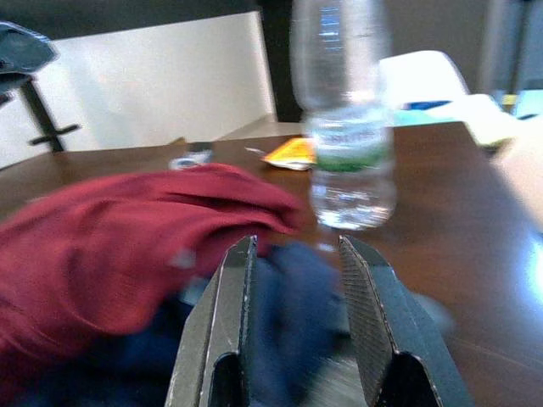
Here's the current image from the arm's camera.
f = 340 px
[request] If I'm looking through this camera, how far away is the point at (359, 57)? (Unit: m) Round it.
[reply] 0.28m.
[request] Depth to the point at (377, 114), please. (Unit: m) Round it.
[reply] 0.32m.
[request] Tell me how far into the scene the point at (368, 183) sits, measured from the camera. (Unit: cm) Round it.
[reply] 34cm.
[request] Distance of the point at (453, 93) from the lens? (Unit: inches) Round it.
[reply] 44in.
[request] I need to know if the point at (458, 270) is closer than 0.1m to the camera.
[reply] No.
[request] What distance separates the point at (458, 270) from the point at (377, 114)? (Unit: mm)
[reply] 152mm.
